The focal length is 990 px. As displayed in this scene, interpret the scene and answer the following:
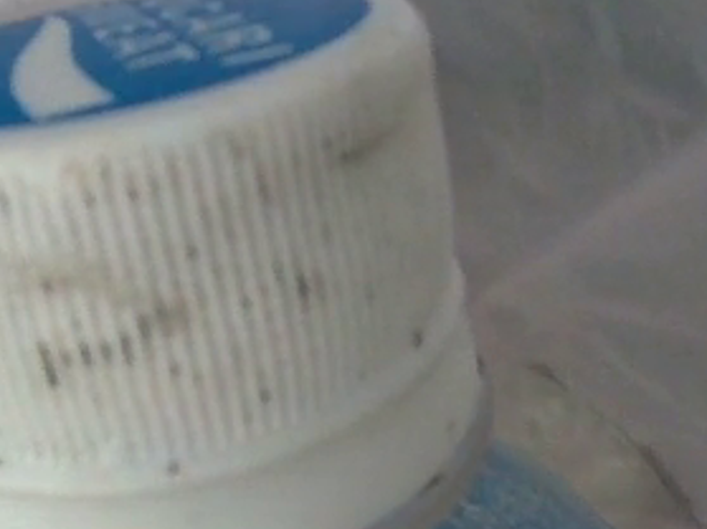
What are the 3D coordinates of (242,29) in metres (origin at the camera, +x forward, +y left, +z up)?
(0.061, 0.007, 0.014)

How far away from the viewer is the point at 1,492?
0.06 m

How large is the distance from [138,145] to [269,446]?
0.060 ft

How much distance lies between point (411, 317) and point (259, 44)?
0.02 m

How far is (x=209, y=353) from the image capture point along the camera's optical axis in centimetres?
5.3

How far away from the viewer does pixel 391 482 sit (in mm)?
60

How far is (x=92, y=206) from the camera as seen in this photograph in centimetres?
4.9

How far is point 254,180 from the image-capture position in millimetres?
52

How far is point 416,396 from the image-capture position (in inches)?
2.43

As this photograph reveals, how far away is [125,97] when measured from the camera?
0.05 m

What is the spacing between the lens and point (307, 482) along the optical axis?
0.06 meters

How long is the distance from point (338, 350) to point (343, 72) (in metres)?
0.02

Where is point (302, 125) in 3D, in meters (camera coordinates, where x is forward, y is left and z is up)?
(0.053, 0.003, 0.007)
